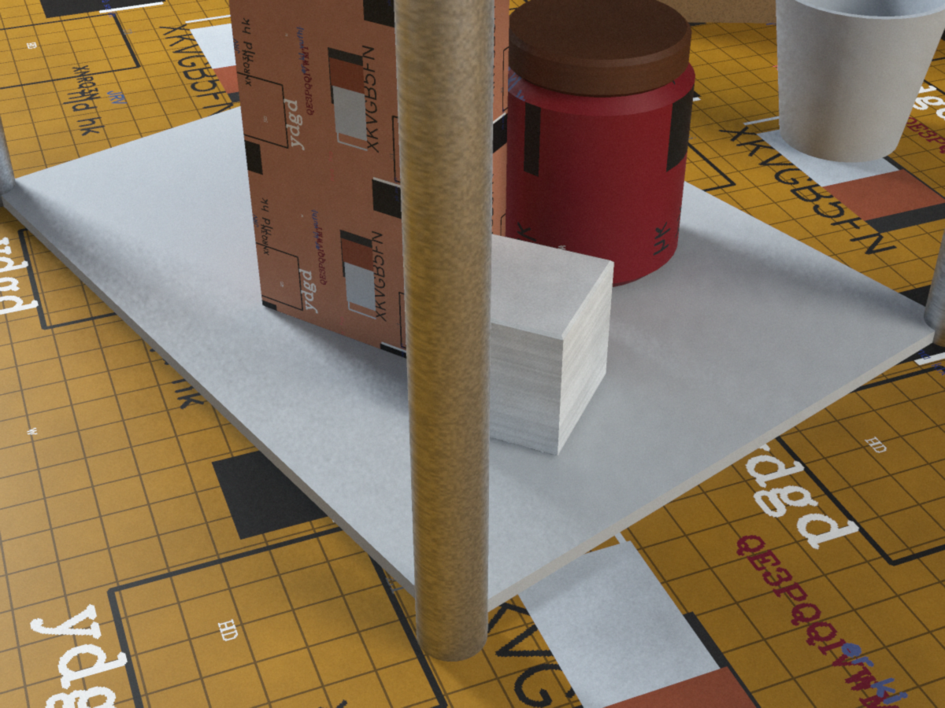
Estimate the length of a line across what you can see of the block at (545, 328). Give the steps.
Real span ≈ 7.2 cm
Opposite edges: (537, 450), (552, 248)
Span in the image = sqrt((552 - 537)^2 + (450 - 248)^2) = 203 px
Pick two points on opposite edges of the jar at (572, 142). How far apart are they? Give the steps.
Real span ≈ 7.1 cm
Opposite edges: (507, 141), (688, 144)
Span in the image = sqrt((688 - 507)^2 + (144 - 141)^2) = 181 px
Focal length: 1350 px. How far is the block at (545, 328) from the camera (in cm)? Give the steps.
Distance from the camera = focal length * real span / span in the image = 1350 * 7.2 / 203 = 47.9 cm
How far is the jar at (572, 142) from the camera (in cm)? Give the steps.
Distance from the camera = focal length * real span / span in the image = 1350 * 7.1 / 181 = 53.0 cm
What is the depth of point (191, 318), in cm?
53.4
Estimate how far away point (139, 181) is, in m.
0.623
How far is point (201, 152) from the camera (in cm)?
64.7
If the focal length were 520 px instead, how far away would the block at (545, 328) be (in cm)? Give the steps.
Distance from the camera = focal length * real span / span in the image = 520 * 7.2 / 203 = 18.4 cm
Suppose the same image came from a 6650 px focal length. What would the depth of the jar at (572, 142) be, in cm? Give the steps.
Distance from the camera = focal length * real span / span in the image = 6650 * 7.1 / 181 = 260.9 cm
